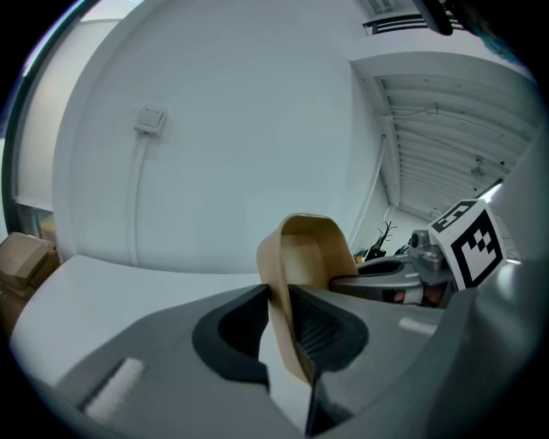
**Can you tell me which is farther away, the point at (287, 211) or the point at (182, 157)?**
the point at (287, 211)

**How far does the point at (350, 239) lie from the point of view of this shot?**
approx. 151.5 centimetres

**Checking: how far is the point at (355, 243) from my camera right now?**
approx. 233.0 centimetres

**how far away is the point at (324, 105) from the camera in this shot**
approx. 56.6 centimetres

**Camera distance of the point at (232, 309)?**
approx. 5.9 centimetres

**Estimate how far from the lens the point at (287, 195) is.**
approx. 65.8 centimetres

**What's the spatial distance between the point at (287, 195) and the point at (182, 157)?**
approx. 49.0 centimetres

